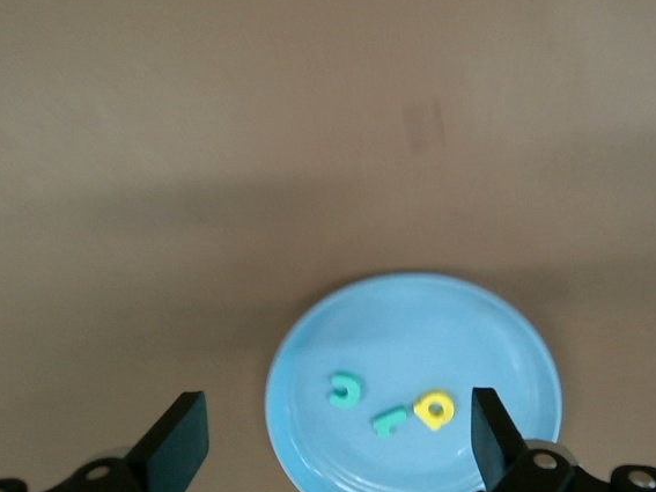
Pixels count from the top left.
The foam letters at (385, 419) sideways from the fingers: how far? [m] Right by 0.021 m
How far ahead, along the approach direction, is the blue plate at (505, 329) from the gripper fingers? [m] Around 0.142 m
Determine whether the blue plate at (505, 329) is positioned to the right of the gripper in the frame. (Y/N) Y
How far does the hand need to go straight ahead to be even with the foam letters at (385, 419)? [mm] Around 155 mm
